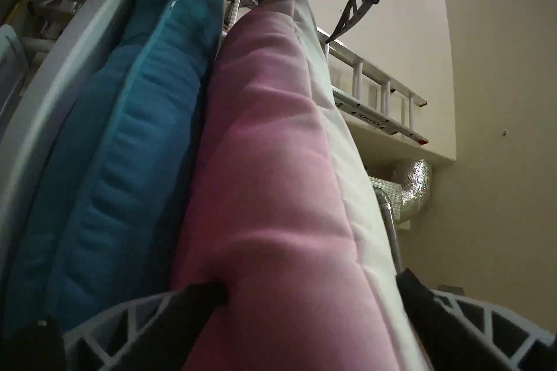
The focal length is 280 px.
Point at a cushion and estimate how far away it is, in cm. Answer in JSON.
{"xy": [109, 205], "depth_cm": 13.5}
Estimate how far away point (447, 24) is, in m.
2.707
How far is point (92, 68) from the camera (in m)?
0.183
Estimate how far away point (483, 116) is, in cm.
230.2
